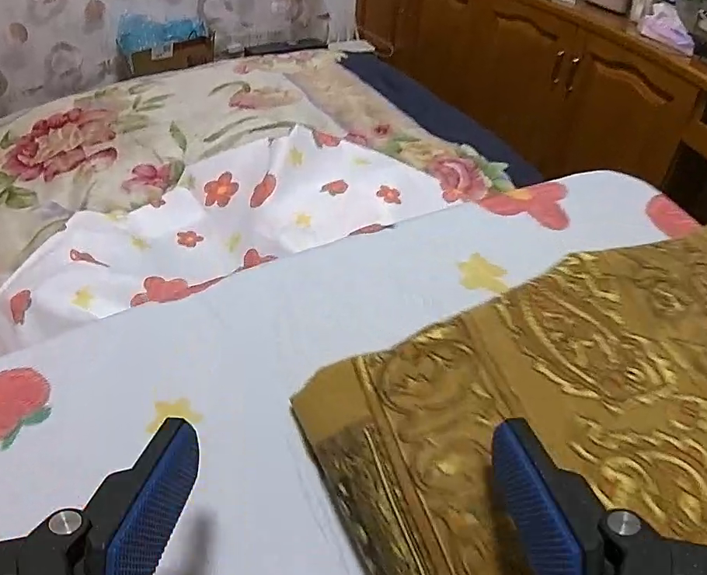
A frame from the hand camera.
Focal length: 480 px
Question: Please compute the straight-line distance between the surface at column 29, row 122 and the gold-patterned brown cloth at column 652, row 399. Tell me briefly.
Answer: Best guess: 47.5 inches.

Question: Please compute the straight-line distance between the flower-print sheet at column 232, row 344 and the floral bedspread at column 46, row 158. Tell me briefly.
Answer: Best guess: 33.6 inches.

Question: Please compute the straight-line distance between the surface at column 76, row 193 and the surface at column 596, row 361. Tell me briefly.
Answer: Best guess: 31.0 inches.

Question: Please compute the straight-line distance between the surface at column 152, row 370 and the surface at column 336, row 321. Tell me briefly.
Answer: Best guess: 2.9 inches.

Question: Please compute the straight-line distance between the surface at column 289, row 371 and the surface at column 491, row 43. Tell me briefly.
Answer: Best guess: 58.8 inches.

Question: what is the distance from camera to the surface at column 76, row 193 minus the distance to the flower-print sheet at column 232, row 344
Tell me briefly.
Answer: 20.2 inches.

